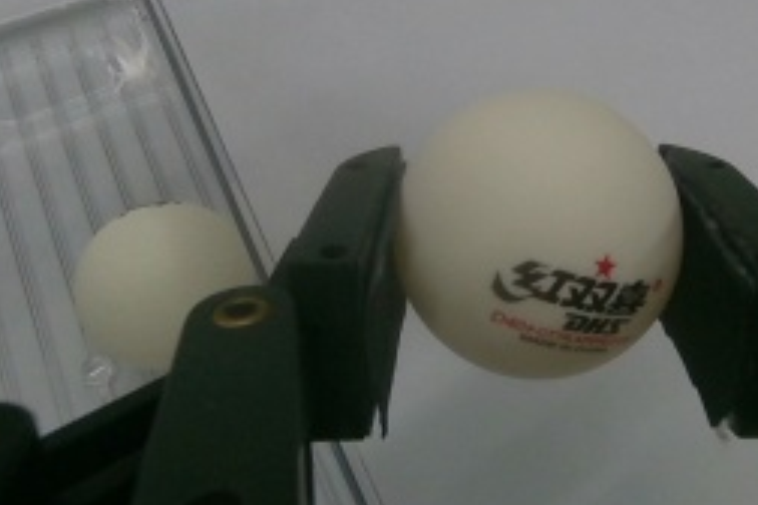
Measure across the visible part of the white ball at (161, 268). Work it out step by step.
Physical size ~ 4.0 cm
Endpoints: (90, 343), (216, 213)
Size in the image = sqrt((216 - 90)**2 + (343 - 213)**2) = 181 px
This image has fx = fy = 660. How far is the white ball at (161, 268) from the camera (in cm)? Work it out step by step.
Depth = focal length * physical size / size in the image = 660 * 4.0 / 181 = 14.6 cm
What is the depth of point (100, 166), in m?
0.196
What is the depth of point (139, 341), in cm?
14.5
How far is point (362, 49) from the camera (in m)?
0.227
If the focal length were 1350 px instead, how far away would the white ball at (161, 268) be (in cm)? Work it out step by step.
Depth = focal length * physical size / size in the image = 1350 * 4.0 / 181 = 29.8 cm
